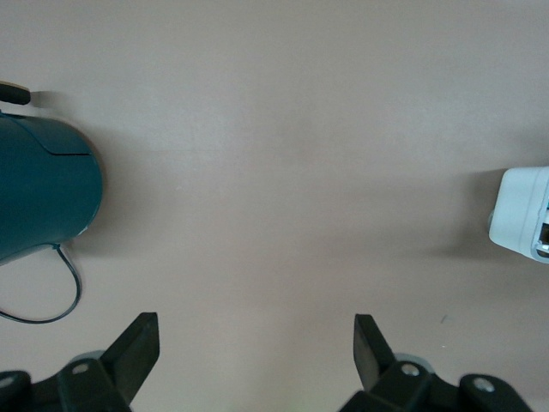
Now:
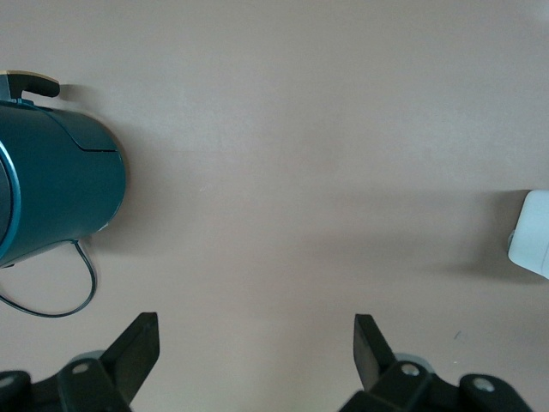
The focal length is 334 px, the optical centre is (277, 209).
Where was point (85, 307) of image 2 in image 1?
[71, 312]
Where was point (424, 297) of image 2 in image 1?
[408, 283]
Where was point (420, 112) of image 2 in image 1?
[391, 97]
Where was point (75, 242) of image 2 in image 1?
[57, 247]
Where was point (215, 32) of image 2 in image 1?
[181, 30]
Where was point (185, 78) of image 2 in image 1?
[155, 78]
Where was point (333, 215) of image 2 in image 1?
[311, 205]
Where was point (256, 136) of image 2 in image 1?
[229, 132]
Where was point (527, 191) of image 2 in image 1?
[504, 170]
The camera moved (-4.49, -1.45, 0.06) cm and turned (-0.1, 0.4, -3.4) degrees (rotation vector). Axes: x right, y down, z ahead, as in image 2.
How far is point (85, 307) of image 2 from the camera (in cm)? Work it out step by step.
Same point in image 1: (71, 312)
Lens distortion: small
Corrected for the turn = (71, 312) rotated by (0.1, -0.4, 3.4) degrees = (62, 299)
Disparity in x = 62 - 85 = -23 px
Pixels from centre = 62 - 277 = -215 px
Depth = (focal length × move right - pixels from centre × move ahead) / disparity = (334 × (-4.49) - (-215) × 0.06) / (-23) = (-1499.66 - (-12.9)) / (-23) = -1486.76 / (-23) = 64.6 cm
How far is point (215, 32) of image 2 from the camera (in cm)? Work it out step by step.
Same point in image 1: (181, 30)
Lens distortion: small
Corrected for the turn = (181, 30) rotated by (0.1, -0.4, 3.4) degrees = (189, 23)
Disparity in x = 189 - 215 = -26 px
Pixels from centre = 189 - 277 = -88 px
Depth = (focal length × move right - pixels from centre × move ahead) / disparity = (334 × (-4.49) - (-88) × 0.06) / (-26) = (-1499.66 - (-5.28)) / (-26) = -1494.38 / (-26) = 57.5 cm
